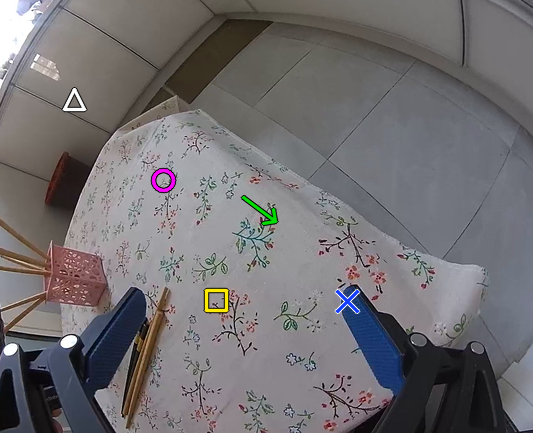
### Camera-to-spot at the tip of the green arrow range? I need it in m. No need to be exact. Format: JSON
{"result_m": 0.20}

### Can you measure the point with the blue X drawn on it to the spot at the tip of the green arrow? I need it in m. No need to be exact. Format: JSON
{"result_m": 0.11}

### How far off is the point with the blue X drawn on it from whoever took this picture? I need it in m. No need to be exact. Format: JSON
{"result_m": 0.10}

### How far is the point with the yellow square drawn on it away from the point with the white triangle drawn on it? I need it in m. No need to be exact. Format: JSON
{"result_m": 1.18}

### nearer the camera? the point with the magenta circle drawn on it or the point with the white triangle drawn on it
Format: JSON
{"result": "point with the magenta circle drawn on it"}

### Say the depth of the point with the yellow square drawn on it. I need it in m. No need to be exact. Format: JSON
{"result_m": 0.21}

